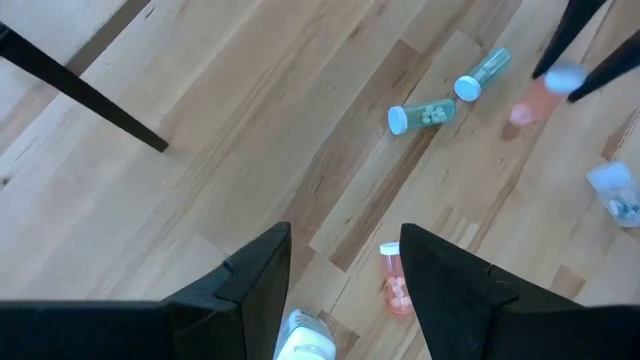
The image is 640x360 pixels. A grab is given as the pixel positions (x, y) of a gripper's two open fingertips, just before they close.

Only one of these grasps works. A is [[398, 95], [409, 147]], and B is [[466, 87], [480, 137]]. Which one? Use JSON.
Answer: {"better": "A", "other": "misses"}

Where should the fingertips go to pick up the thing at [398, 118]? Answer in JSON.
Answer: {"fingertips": [[400, 92], [415, 148]]}

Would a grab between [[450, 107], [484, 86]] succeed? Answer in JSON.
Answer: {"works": true}

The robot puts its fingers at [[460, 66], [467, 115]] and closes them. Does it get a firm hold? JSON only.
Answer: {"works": false, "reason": "blocked"}

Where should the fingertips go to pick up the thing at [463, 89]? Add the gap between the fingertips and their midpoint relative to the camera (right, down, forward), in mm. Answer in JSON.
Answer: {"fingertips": [[448, 107], [479, 74]], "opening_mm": 53, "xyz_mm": [146, -94, 331]}

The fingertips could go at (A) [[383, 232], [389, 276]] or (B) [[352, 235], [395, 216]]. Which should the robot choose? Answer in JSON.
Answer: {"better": "A", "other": "misses"}

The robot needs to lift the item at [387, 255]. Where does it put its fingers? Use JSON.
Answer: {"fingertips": [[383, 275], [390, 230]]}

